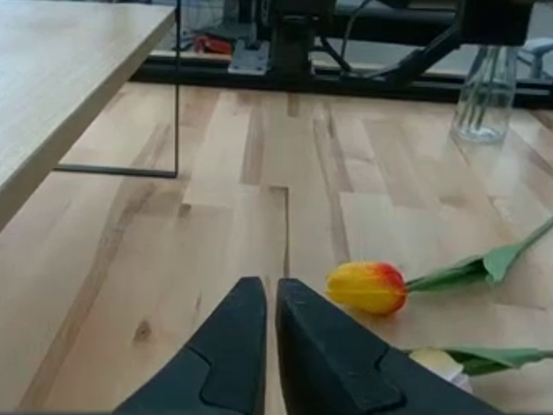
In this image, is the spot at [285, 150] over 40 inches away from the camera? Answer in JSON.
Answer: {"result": false}
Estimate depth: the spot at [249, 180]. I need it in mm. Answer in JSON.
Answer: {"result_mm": 476}
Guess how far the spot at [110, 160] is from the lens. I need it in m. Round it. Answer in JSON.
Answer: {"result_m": 0.49}
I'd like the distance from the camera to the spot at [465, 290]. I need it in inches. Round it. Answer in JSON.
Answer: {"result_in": 14}
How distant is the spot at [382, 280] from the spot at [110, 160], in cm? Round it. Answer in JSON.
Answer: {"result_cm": 28}
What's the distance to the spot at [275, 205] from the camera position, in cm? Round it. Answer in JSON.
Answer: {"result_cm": 44}
